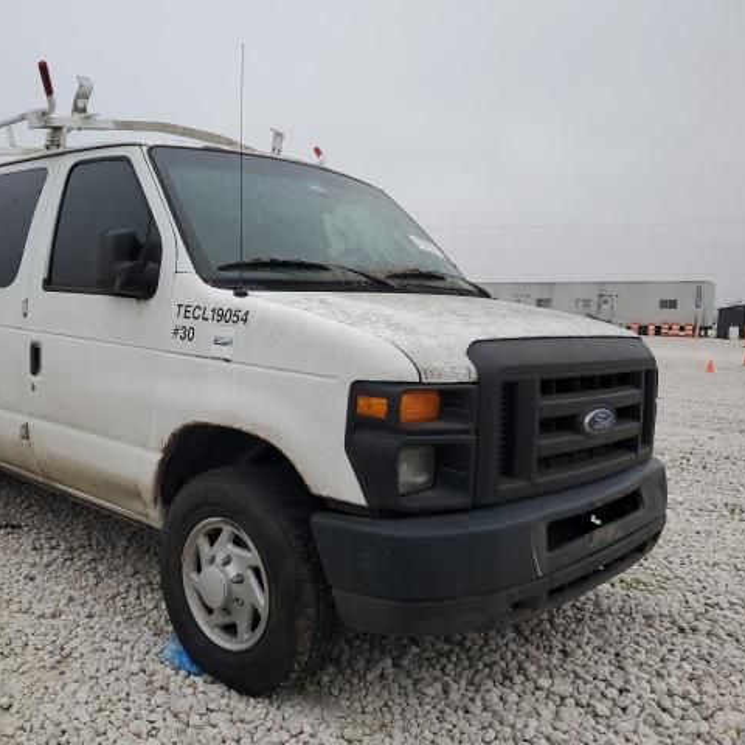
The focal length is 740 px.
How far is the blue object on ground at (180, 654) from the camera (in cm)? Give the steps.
Opposite edges: (169, 637), (198, 676)
True size ≈ 19.7 cm
Size in pixels = √((198 - 169)² + (676 - 637)²) = 49 px
Distance from the camera = focal length × true size / size in pixels = 740 × 19.7 / 49 = 297.5 cm
